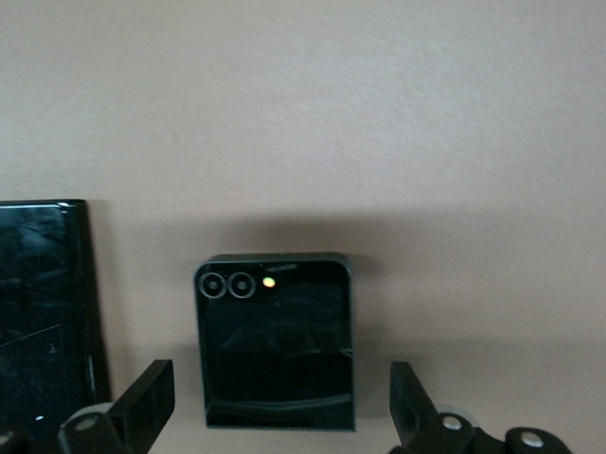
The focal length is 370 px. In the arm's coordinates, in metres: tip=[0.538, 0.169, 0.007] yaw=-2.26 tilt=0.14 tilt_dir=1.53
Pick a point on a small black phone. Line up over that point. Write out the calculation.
Small black phone: pixel (275, 340)
Where the gripper would land: (282, 369)
Offset right in the image ≈ -0.003 m
Offset up in the image ≈ 0.014 m
Image right, in the arm's axes = (cos(yaw), sin(yaw)) = (cos(-2.26), sin(-2.26)) = (-0.636, -0.772)
Image up, in the arm's axes = (-sin(yaw), cos(yaw)) = (0.772, -0.636)
Move = offset right × image right + offset up × image up = -0.003 × (-0.636, -0.772) + 0.014 × (0.772, -0.636) = (0.013, -0.007) m
New position = tip + move = (0.538, 0.169) + (0.013, -0.007) = (0.551, 0.162) m
Length of the move = √(0.013² + (-0.007)²) = 0.015 m
Lined up before the move (within 0.02 m)? 0.015 < 0.02, so yes
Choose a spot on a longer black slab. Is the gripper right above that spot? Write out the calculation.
Longer black slab: pixel (43, 312)
Where the gripper would land: (282, 369)
Offset right in the image ≈ -0.120 m
Offset up in the image ≈ 0.022 m
Image right, in the arm's axes = (cos(yaw), sin(yaw)) = (cos(-2.26), sin(-2.26)) = (-0.636, -0.772)
Image up, in the arm's axes = (-sin(yaw), cos(yaw)) = (0.772, -0.636)
Move = offset right × image right + offset up × image up = -0.120 × (-0.636, -0.772) + 0.022 × (0.772, -0.636) = (0.093, 0.079) m
New position = tip + move = (0.538, 0.169) + (0.093, 0.079) = (0.631, 0.248) m
Length of the move = √(0.093² + 0.079²) = 0.122 m
Lined up (within 0.02 m)? 0.122 ≥ 0.02, so no
